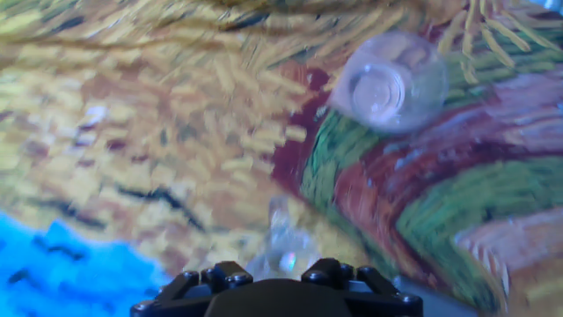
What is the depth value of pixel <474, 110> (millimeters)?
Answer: Depth: 445 millimeters.
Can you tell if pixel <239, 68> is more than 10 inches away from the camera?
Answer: yep
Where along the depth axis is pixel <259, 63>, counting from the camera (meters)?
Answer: Maybe 0.444 meters.
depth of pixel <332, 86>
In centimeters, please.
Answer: Close to 44.5 centimeters.
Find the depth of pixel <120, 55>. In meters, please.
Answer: Pixel <120, 55> sits about 0.436 meters away.
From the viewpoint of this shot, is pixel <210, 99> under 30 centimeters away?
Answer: nope
